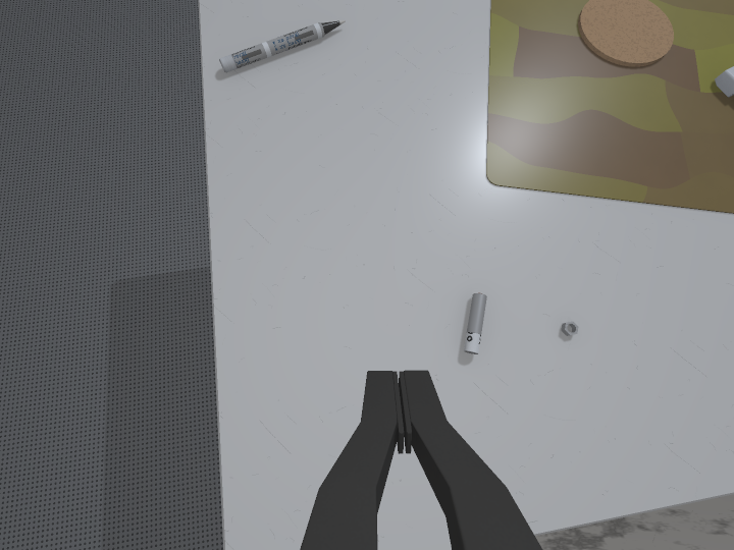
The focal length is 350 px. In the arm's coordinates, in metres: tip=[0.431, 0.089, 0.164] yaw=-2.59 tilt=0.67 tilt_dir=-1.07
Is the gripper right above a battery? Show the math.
Battery: at (475, 323)
Spot straight below the gripper: (379, 376)
Error right in the picture ≈ 0.071 m
Error up in the picture ≈ 0.036 m
Picture right, in the arm's axes = (cos(yaw), sin(yaw)) = (cos(-2.59), sin(-2.59)) = (-0.852, -0.524)
Picture up, in the arm's axes = (-sin(yaw), cos(yaw)) = (0.524, -0.852)
Move = error right × picture right + error up × picture up = 0.071 × (-0.852, -0.524) + 0.036 × (0.524, -0.852) = (-0.042, -0.068) m
Target = tip + move = (0.431, 0.089) + (-0.042, -0.068) = (0.389, 0.021) m
Distance to move = √((-0.042)² + (-0.068)²) = 0.080 m
Lined up (within 0.02 m)? 0.080 ≥ 0.02, so no
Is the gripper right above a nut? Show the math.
Nut: at (573, 328)
Spot straight below the gripper: (379, 376)
Error right in the picture ≈ 0.148 m
Error up in the picture ≈ 0.034 m
Picture right, in the arm's axes = (cos(yaw), sin(yaw)) = (cos(-2.59), sin(-2.59)) = (-0.852, -0.524)
Picture up, in the arm's axes = (-sin(yaw), cos(yaw)) = (0.524, -0.852)
Move = error right × picture right + error up × picture up = 0.148 × (-0.852, -0.524) + 0.034 × (0.524, -0.852) = (-0.108, -0.107) m
Target = tip + move = (0.431, 0.089) + (-0.108, -0.107) = (0.323, -0.018) m
Distance to move = √((-0.108)² + (-0.107)²) = 0.152 m
Lined up (within 0.02 m)? 0.152 ≥ 0.02, so no
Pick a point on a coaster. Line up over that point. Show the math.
Coaster: at (626, 31)
Spot straight below the gripper: (379, 376)
Error right in the picture ≈ 0.248 m
Error up in the picture ≈ 0.323 m
Picture right, in the arm's axes = (cos(yaw), sin(yaw)) = (cos(-2.59), sin(-2.59)) = (-0.852, -0.524)
Picture up, in the arm's axes = (-sin(yaw), cos(yaw)) = (0.524, -0.852)
Move = error right × picture right + error up × picture up = 0.248 × (-0.852, -0.524) + 0.323 × (0.524, -0.852) = (-0.042, -0.405) m
Target = tip + move = (0.431, 0.089) + (-0.042, -0.405) = (0.389, -0.316) m
Distance to move = √((-0.042)² + (-0.405)²) = 0.407 m
Already lined up (within 0.02 m)? 0.407 ≥ 0.02, so no
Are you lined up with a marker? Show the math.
Marker: at (277, 45)
Spot straight below the gripper: (379, 376)
Error right in the picture ≈ -0.088 m
Error up in the picture ≈ 0.292 m
Picture right, in the arm's axes = (cos(yaw), sin(yaw)) = (cos(-2.59), sin(-2.59)) = (-0.852, -0.524)
Picture up, in the arm's axes = (-sin(yaw), cos(yaw)) = (0.524, -0.852)
Move = error right × picture right + error up × picture up = -0.088 × (-0.852, -0.524) + 0.292 × (0.524, -0.852) = (0.228, -0.203) m
Target = tip + move = (0.431, 0.089) + (0.228, -0.203) = (0.659, -0.114) m
Distance to move = √(0.228² + (-0.203)²) = 0.305 m
Lined up (within 0.02 m)? 0.305 ≥ 0.02, so no
